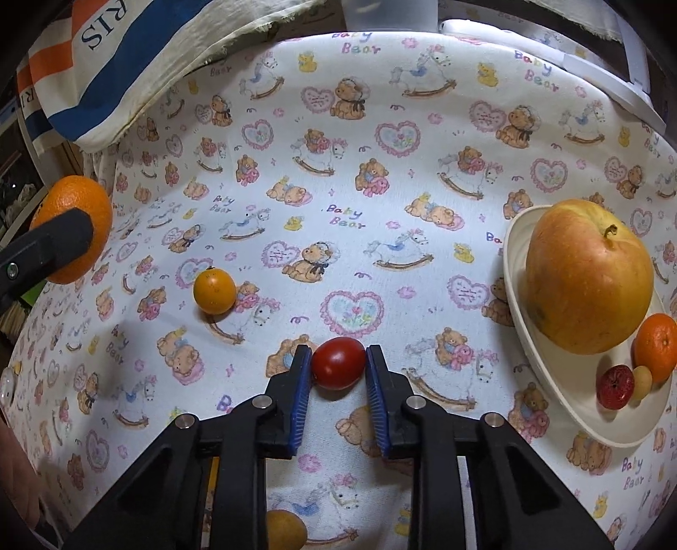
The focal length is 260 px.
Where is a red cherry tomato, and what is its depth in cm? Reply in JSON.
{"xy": [337, 365], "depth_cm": 11.2}
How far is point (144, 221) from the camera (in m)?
0.250
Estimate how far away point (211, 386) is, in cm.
12.7
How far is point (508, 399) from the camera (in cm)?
10.5
